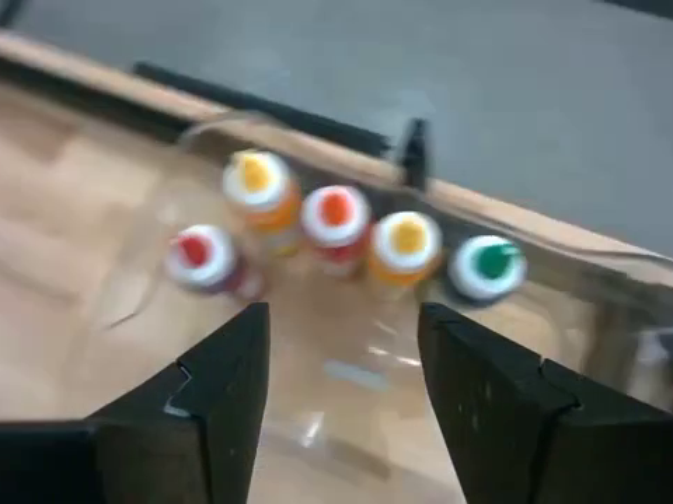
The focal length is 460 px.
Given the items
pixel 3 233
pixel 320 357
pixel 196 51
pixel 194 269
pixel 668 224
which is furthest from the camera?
pixel 196 51

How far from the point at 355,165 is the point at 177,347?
175mm

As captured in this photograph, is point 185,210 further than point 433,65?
No

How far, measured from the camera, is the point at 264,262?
309 millimetres

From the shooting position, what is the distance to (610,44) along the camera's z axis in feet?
4.32

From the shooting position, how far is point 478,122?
1270 mm

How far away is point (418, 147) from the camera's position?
0.29 meters

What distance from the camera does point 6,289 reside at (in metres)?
0.31

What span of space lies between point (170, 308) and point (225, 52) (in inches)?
46.53

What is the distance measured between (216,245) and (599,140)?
1.32 meters

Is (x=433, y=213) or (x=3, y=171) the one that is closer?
(x=433, y=213)

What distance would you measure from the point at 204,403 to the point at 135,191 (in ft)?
0.98

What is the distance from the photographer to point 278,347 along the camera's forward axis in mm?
297

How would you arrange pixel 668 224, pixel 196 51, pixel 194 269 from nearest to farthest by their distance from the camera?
pixel 194 269 → pixel 668 224 → pixel 196 51

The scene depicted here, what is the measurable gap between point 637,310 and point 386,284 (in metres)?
0.16

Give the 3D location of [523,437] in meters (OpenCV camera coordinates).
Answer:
(0.028, 0.028, 0.070)

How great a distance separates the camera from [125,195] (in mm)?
323

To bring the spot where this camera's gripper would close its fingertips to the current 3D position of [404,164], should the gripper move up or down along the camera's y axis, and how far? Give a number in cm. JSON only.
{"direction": "up", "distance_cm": 7.5}

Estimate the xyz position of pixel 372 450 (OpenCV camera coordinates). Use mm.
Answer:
(22, 122, 282)

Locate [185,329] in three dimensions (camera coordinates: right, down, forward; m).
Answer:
(-0.101, 0.052, 0.299)

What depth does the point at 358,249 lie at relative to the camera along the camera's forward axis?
234 millimetres

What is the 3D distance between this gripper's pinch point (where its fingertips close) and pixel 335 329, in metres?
0.19

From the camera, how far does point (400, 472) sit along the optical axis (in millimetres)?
279

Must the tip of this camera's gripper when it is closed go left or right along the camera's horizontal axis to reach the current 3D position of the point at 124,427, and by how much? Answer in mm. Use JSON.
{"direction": "left", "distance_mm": 21}

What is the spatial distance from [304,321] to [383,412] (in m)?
0.07

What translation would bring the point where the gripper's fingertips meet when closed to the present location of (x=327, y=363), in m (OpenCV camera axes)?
(-0.010, 0.054, 0.185)

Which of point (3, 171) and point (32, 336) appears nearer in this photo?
point (32, 336)
